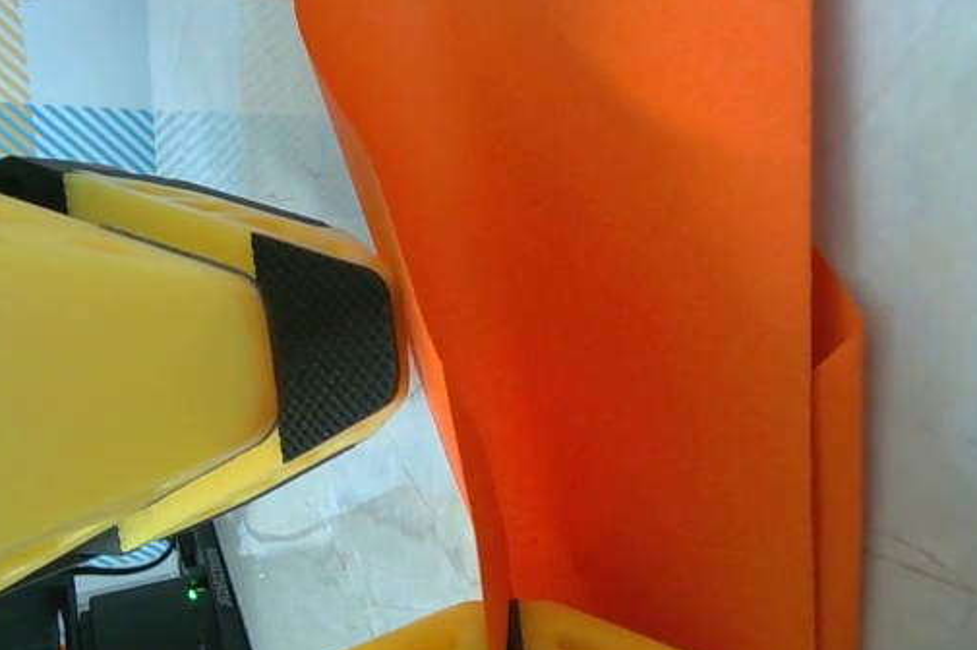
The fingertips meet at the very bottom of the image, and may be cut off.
Input: As the gripper's camera sees it, which way, up or down, to aim at the thin bright orange paper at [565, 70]?
Output: up
Input: What's the approach distance from the fingertips to the thin bright orange paper?
Output: 2.5 cm
Input: Relative to the gripper, how far over to the left or right is the thin bright orange paper?
Output: right: 0.6 cm
